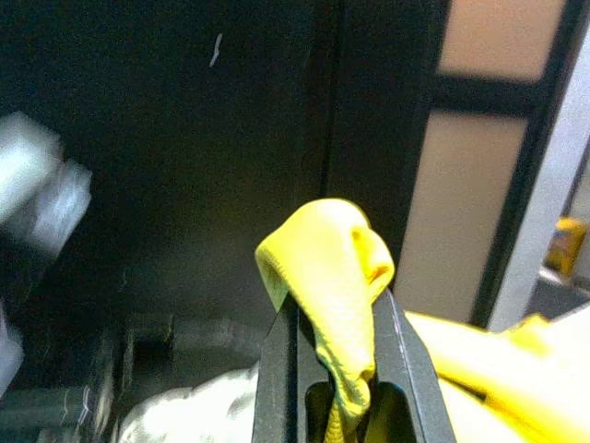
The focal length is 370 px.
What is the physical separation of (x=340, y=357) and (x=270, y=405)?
15mm

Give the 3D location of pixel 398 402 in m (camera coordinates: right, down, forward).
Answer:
(0.018, 0.033, 0.066)

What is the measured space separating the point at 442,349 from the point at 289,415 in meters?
0.046

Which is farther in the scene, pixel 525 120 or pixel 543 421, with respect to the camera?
pixel 525 120

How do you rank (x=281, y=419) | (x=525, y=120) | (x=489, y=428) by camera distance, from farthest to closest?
(x=525, y=120) > (x=489, y=428) > (x=281, y=419)

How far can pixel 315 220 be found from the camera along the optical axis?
8.5 cm

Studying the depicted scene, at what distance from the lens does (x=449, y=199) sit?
0.876m

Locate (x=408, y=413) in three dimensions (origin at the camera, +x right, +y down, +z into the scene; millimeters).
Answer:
(19, 34, 63)

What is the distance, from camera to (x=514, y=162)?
35.48 inches

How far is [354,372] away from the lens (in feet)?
0.219

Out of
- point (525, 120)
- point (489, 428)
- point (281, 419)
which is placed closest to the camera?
point (281, 419)

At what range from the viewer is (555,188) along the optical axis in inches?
37.38

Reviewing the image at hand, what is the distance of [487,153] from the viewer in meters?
0.867

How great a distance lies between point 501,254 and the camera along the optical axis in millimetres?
963

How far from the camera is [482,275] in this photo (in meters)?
0.978

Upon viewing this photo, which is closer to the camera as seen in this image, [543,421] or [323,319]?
[323,319]

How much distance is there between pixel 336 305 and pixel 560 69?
1.014 metres

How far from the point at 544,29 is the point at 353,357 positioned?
99.2 centimetres

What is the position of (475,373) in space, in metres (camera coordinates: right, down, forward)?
(0.046, 0.041, 0.095)

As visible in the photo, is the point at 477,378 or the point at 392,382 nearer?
the point at 392,382

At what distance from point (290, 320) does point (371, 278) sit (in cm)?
2.0

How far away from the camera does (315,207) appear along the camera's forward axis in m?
0.089

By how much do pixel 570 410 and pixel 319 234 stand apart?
3.28 inches
